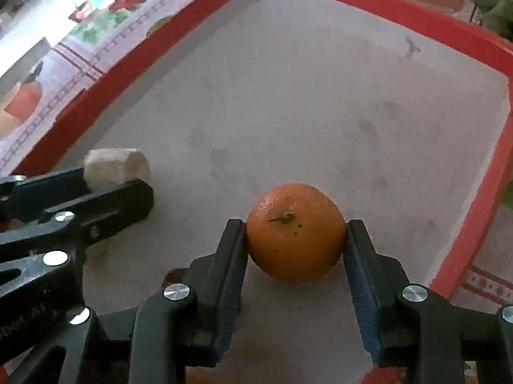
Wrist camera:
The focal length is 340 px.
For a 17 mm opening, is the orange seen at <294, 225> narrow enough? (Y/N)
N
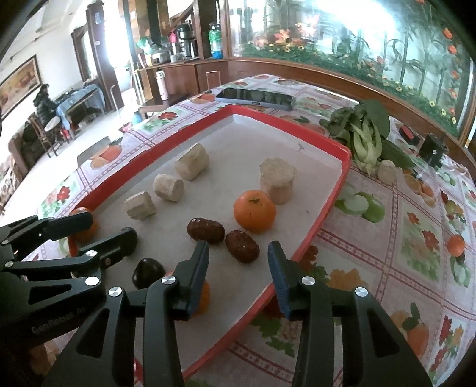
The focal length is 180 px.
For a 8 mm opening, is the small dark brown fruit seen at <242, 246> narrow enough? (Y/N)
N
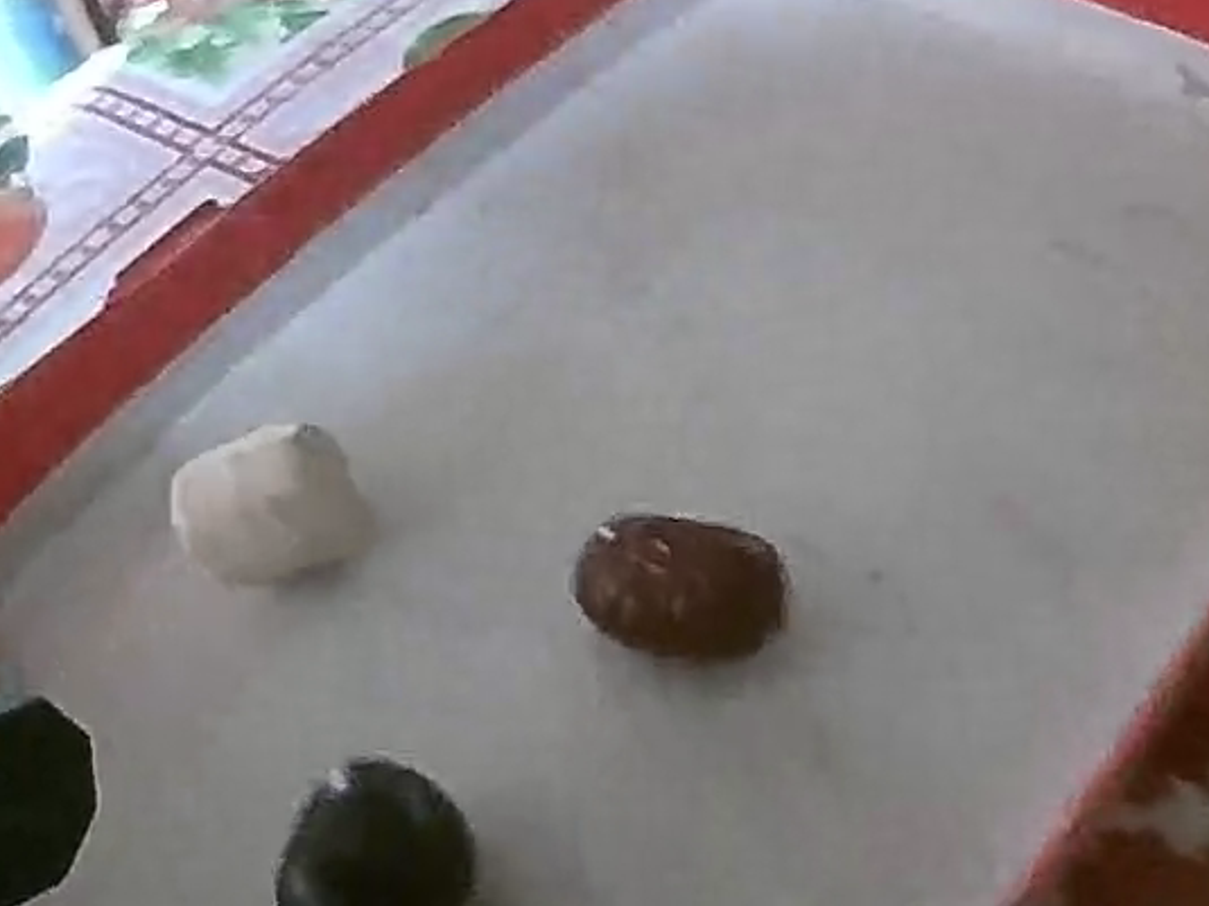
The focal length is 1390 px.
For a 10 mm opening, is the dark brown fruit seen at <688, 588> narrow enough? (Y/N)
N
